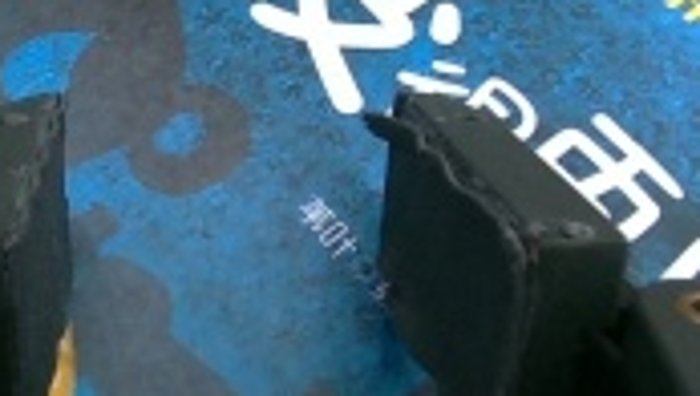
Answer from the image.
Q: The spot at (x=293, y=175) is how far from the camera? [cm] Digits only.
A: 11.7
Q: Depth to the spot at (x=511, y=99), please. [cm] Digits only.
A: 12.9
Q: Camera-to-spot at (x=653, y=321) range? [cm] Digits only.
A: 7.0
